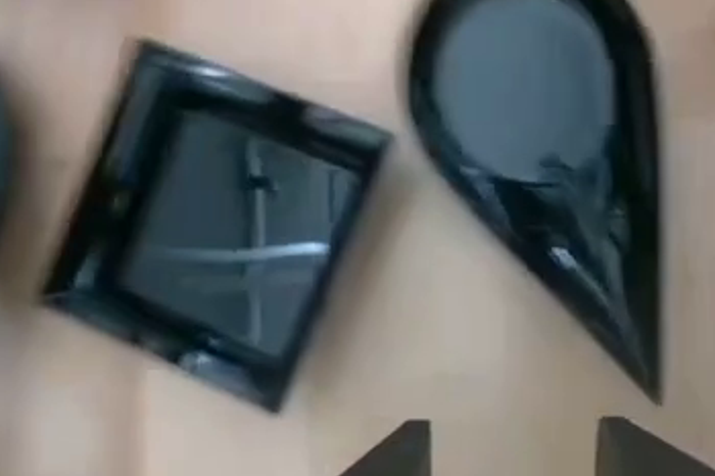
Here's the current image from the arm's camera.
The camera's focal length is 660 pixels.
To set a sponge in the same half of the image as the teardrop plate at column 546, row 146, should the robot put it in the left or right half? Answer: Right.
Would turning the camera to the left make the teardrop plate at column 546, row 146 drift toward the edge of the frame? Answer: Yes.
